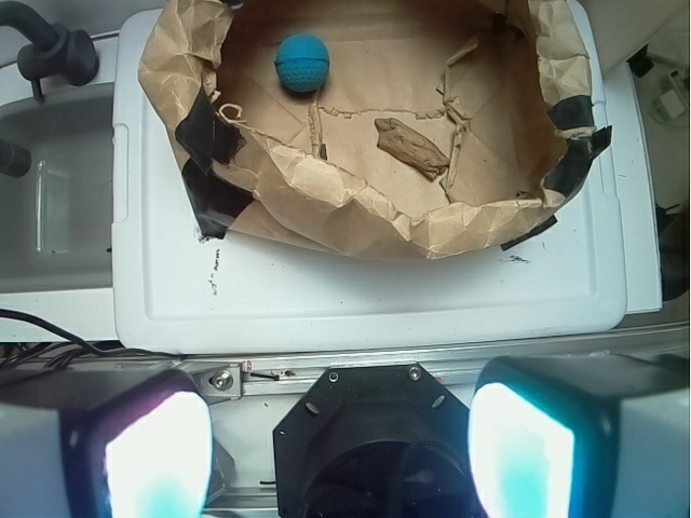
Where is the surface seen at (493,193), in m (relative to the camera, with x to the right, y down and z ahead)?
(0.133, -0.057, 0.282)

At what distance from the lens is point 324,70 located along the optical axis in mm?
279

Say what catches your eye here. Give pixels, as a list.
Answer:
- bowl (356, 221)

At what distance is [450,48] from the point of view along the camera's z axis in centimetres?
29.5

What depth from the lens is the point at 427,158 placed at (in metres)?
0.283

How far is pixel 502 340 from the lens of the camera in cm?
27.8

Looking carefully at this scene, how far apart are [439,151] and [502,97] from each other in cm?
7.4

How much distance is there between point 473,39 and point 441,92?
0.056 metres

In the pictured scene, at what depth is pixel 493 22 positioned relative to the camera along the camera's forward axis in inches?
11.39

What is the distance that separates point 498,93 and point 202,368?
0.331 m

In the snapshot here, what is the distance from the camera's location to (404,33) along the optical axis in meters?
0.294

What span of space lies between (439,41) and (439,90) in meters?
0.045

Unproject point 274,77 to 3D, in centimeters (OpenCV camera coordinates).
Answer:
(-4.5, -15.9, 29.7)

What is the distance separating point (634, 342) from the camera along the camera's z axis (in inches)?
10.80

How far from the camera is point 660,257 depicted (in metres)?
0.278
